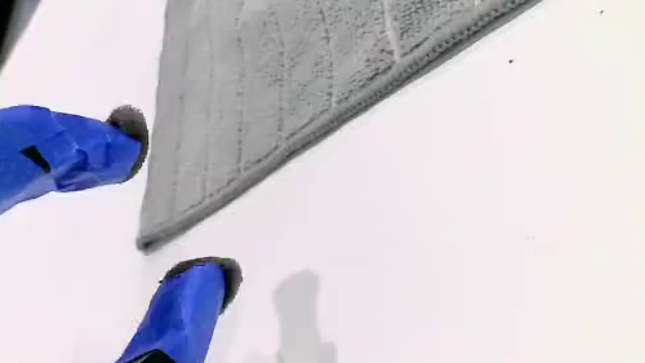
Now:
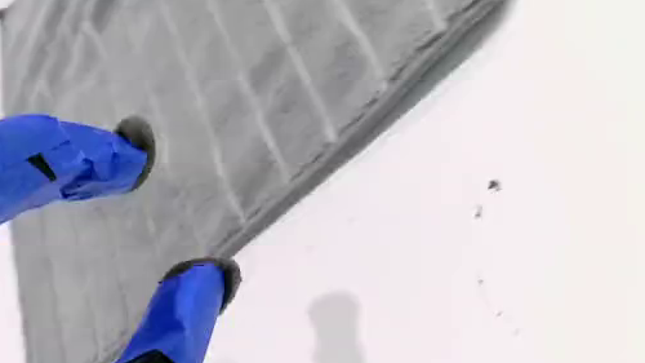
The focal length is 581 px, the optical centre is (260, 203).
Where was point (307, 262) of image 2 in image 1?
[518, 140]
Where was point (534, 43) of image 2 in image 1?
out of view
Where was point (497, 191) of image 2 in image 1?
out of view
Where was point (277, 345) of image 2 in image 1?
[436, 255]
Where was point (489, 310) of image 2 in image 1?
out of view
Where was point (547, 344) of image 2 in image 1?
out of view
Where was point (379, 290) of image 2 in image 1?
out of view
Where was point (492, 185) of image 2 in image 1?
out of view
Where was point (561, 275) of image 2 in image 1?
out of view
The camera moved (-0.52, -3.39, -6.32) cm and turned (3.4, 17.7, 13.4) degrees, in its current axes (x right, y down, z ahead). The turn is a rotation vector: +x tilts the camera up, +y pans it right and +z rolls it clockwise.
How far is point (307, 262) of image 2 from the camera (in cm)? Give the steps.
Match in image 1: (518, 140)
Lens distortion: small
Corrected for the turn = (518, 140) rotated by (-3.4, -17.7, -13.4) degrees = (309, 145)
Disparity in y = 145 - 262 = -117 px
Pixels from centre = 145 - 203 = -58 px
Depth = (focal length * move down - pixels from centre * move ahead) / disparity = (581 * (-3.39) - (-58) * (-6.32)) / (-117) = (-1969.59 - 366.56) / (-117) = -2336.15 / (-117) = 20.0 cm
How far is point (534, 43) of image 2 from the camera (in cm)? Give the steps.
Match in image 1: out of view, so can't triangulate
Depth by eye: about 16.6 cm
